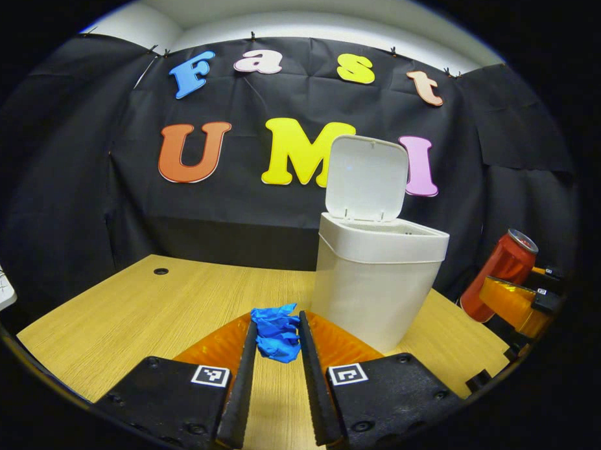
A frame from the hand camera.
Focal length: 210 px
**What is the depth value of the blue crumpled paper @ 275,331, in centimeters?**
Somewhere near 12.7 cm.

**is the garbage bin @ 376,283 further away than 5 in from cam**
yes

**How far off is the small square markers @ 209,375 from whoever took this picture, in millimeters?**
56 mm from the camera.

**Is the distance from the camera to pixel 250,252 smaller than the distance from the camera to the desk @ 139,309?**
no

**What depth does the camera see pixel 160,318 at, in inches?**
Close to 12.8 in.

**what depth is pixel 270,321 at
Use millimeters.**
The depth is 131 mm.

